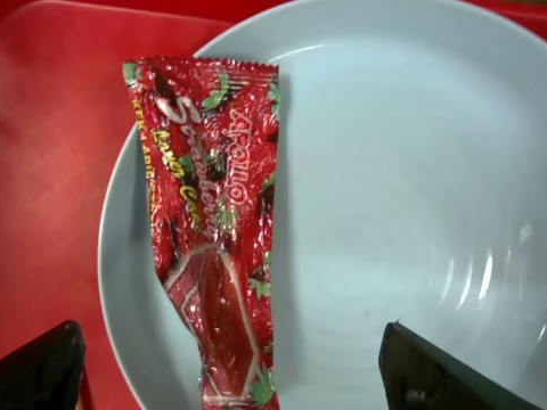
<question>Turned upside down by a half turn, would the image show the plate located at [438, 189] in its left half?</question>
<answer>yes</answer>
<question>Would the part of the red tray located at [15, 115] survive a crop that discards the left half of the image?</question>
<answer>no</answer>
